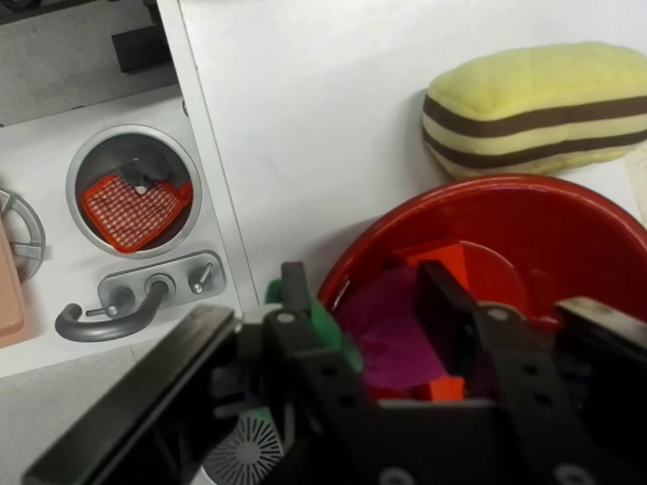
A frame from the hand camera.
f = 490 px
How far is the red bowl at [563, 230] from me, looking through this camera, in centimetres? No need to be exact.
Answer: 21
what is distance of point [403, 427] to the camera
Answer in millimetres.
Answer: 84
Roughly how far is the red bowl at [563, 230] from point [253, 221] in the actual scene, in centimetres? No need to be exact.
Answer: 13
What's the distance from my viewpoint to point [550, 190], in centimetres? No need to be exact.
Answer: 19
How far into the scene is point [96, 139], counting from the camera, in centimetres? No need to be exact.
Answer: 57
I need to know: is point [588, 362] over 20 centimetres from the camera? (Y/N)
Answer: N
